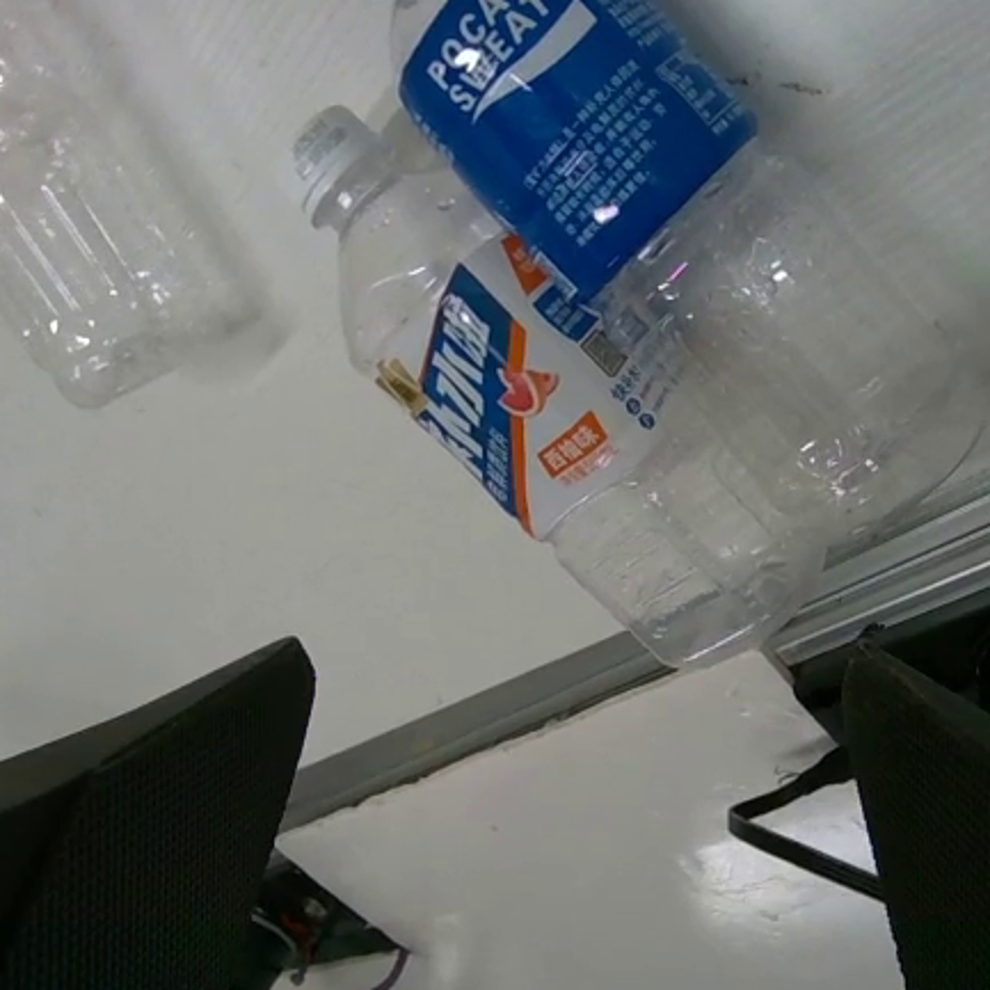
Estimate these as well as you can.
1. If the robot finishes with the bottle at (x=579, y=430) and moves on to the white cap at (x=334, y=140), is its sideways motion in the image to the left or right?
Left
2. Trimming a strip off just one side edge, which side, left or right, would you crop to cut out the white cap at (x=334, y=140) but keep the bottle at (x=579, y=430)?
Left
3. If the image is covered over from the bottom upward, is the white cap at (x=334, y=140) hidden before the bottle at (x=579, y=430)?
No
